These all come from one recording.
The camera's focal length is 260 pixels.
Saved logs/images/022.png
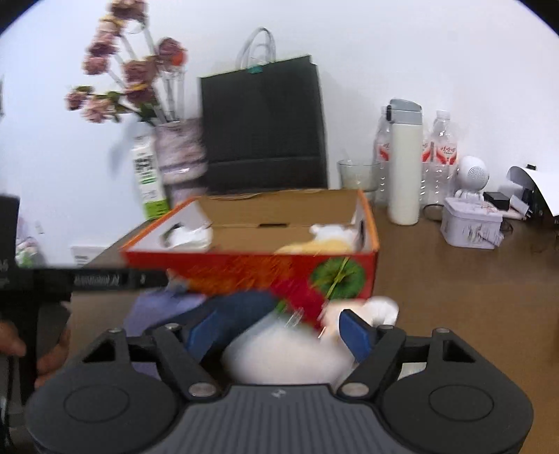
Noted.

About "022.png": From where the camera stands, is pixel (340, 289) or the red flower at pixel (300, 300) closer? the red flower at pixel (300, 300)
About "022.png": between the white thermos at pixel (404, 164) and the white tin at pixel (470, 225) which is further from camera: the white thermos
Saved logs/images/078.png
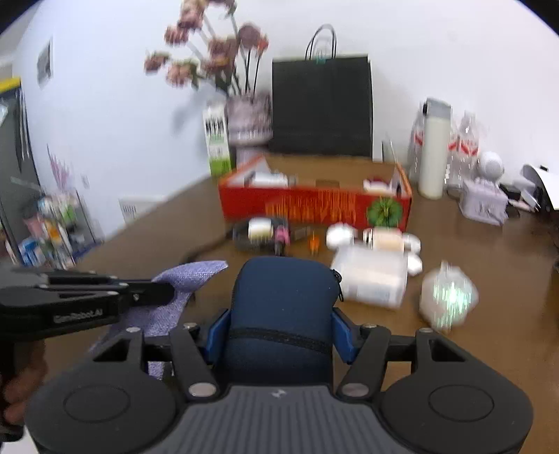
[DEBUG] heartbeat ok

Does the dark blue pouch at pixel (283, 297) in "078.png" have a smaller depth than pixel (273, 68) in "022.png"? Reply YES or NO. YES
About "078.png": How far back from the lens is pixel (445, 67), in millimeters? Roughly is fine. 441 mm
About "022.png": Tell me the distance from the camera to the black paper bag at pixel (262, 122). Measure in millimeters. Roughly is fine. 461 mm
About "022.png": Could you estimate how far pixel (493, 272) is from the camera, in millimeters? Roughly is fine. 284 mm
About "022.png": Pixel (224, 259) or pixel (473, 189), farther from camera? pixel (473, 189)
